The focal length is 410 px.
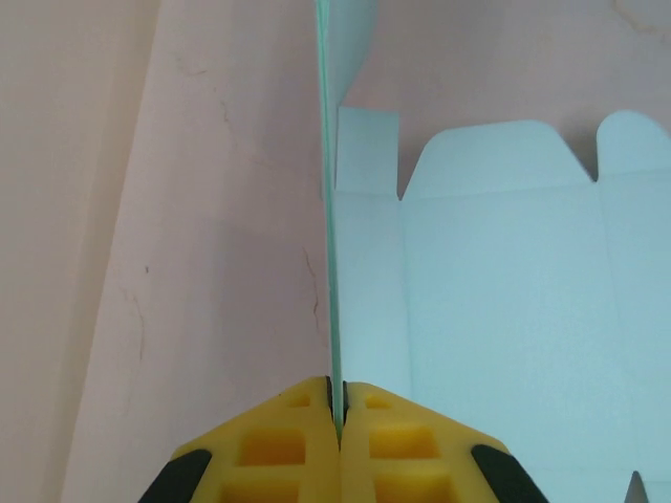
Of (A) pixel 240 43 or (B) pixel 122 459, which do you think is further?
(A) pixel 240 43

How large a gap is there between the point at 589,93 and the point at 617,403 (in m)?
0.172

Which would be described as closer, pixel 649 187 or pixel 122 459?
pixel 649 187

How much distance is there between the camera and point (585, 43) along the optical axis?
245 mm

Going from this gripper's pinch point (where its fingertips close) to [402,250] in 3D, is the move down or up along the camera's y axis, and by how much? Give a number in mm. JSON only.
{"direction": "up", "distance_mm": 35}

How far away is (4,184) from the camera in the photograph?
0.323 m

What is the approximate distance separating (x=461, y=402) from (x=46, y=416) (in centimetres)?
34.9

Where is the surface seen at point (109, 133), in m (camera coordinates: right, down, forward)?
(-0.221, -0.115, 0.399)

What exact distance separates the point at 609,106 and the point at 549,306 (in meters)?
0.121

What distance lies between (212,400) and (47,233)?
0.673ft

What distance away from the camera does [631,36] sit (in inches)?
9.24

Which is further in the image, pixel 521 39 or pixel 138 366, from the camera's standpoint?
pixel 138 366

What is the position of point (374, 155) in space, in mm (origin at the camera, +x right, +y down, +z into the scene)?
(22, -54, 234)

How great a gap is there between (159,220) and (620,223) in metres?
0.345

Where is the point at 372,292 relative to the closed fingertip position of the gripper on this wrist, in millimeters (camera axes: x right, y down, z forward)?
(19, -12, 133)

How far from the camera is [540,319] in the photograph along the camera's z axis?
218 millimetres

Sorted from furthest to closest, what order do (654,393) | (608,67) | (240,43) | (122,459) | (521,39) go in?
(240,43)
(122,459)
(521,39)
(608,67)
(654,393)

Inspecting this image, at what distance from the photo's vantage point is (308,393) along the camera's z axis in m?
0.084

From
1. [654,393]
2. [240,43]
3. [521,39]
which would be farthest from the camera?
[240,43]

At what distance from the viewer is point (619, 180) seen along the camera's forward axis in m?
0.215

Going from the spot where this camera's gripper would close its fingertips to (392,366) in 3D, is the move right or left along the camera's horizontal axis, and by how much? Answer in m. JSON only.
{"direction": "right", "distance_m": 0.029}

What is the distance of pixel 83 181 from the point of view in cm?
37.7

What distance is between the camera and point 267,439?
0.072 meters

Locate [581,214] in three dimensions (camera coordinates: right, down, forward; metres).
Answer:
(0.131, -0.020, 0.219)

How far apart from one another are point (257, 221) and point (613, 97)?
24.7 cm

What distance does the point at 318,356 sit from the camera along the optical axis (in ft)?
0.919

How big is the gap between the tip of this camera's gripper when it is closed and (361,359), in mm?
128
